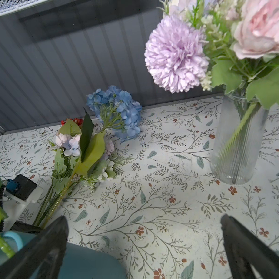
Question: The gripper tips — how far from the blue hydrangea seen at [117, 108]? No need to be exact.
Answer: ~13 in

